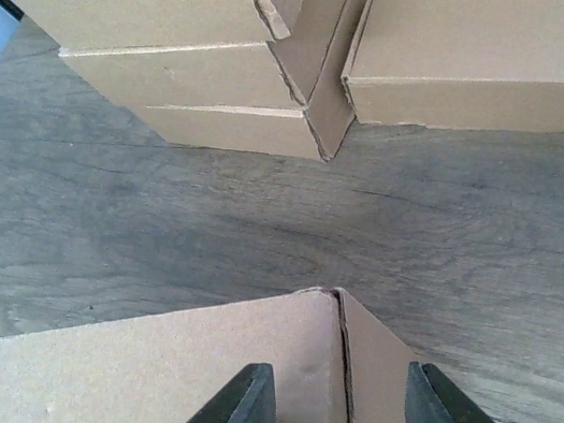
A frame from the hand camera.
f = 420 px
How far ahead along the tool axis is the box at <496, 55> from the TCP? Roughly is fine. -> 24 cm along the approach axis.
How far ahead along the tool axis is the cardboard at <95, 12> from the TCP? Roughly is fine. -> 22 cm along the approach axis.
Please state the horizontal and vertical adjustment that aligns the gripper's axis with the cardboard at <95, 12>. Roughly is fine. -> It's 16 cm to the left and 9 cm up.
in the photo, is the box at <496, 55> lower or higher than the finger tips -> The box at <496, 55> is higher in the photo.
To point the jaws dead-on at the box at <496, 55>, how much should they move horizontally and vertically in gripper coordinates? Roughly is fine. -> The alignment correction needed for the box at <496, 55> in the gripper's frame is 11 cm to the right and 6 cm up.
